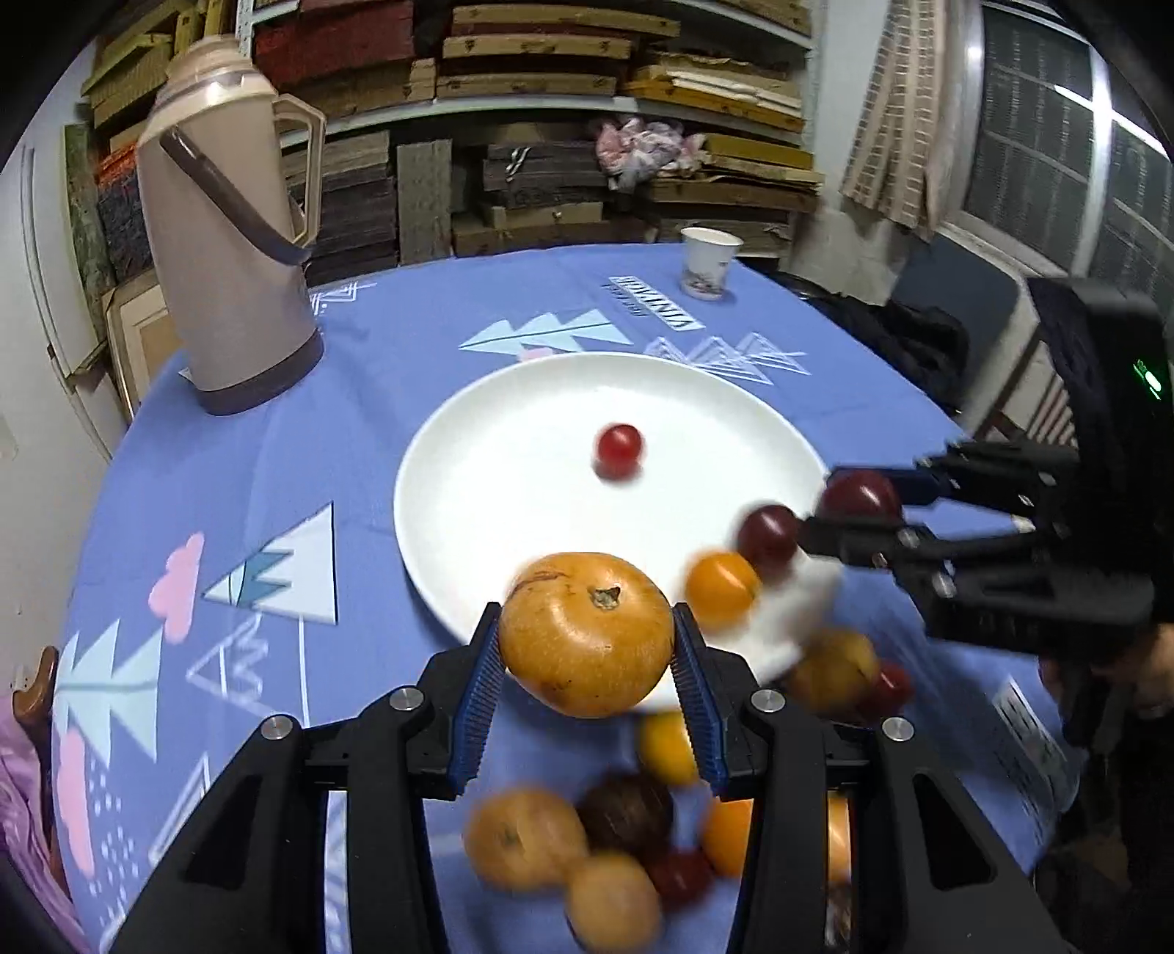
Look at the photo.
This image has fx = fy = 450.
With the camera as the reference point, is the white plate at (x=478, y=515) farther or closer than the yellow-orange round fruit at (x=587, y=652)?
farther

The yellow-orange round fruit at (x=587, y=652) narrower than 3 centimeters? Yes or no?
no

